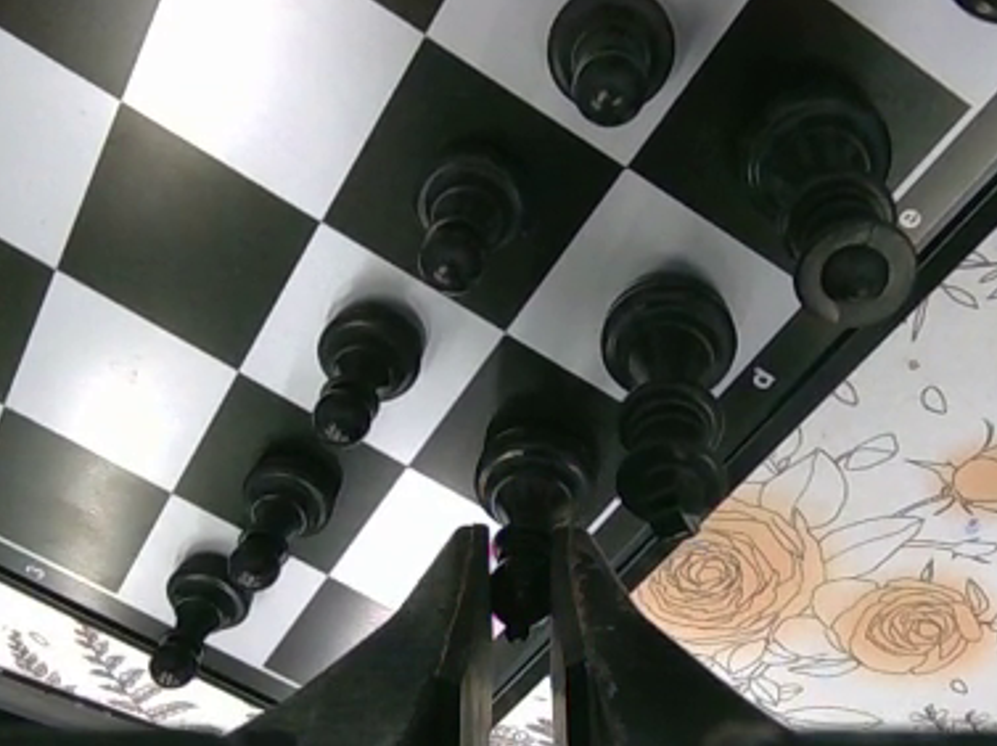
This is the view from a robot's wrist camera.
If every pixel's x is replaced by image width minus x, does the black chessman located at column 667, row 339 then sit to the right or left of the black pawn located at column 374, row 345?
Left.
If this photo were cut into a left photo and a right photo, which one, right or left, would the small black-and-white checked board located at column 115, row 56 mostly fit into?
Left.
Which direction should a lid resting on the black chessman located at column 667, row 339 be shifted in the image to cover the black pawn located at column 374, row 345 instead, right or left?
Left.
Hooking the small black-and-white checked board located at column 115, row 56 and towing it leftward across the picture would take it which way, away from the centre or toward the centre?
Away from the centre.
